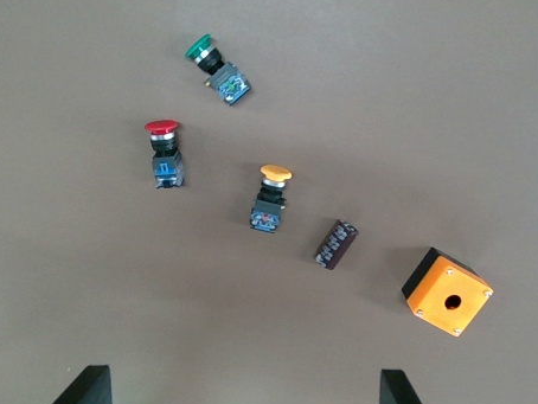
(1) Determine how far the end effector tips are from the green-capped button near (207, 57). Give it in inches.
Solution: 16.9
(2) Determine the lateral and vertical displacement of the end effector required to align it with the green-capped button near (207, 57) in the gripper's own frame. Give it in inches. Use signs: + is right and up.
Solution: [-2.6, 7.6]
